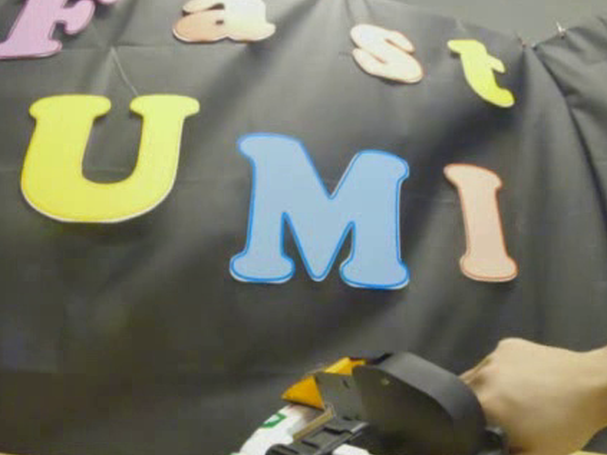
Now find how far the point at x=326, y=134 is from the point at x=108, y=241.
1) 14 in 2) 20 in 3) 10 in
2)
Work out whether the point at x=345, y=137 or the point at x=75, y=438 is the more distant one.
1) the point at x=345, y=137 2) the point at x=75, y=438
1)
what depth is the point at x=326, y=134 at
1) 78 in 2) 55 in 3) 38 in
3)
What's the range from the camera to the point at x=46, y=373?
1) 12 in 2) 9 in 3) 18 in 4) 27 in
4)
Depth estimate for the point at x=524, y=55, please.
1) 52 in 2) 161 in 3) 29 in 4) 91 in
1)
